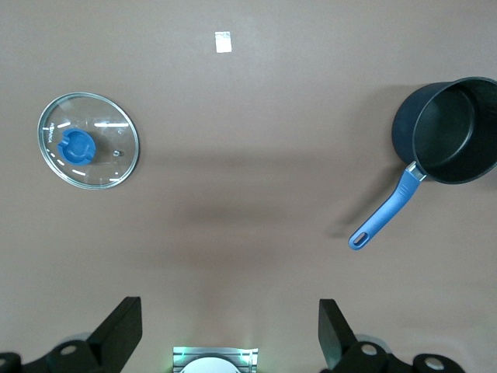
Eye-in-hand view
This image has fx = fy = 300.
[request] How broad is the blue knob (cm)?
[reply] 5.5 cm
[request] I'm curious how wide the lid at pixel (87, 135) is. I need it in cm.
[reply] 17.1 cm
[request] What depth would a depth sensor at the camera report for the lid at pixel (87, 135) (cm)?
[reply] 47.9 cm
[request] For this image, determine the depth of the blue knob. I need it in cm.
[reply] 48.9 cm
